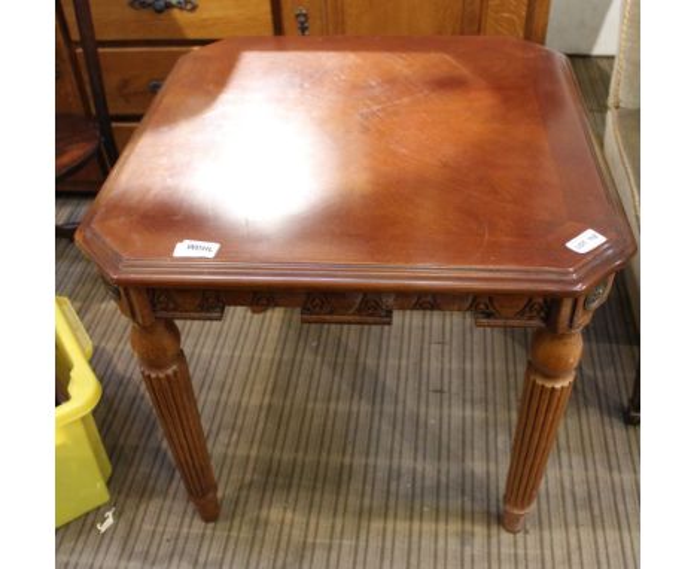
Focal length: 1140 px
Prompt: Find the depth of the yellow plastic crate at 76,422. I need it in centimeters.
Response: 158.5 centimeters

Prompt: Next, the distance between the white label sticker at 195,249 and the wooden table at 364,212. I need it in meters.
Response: 0.208 meters

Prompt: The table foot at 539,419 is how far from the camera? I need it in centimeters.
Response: 143.6 centimeters

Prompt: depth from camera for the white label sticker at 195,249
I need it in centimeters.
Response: 133.3 centimeters

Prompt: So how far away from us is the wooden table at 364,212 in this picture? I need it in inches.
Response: 54.2 inches

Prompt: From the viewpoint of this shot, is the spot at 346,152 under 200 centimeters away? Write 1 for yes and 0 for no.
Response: 1

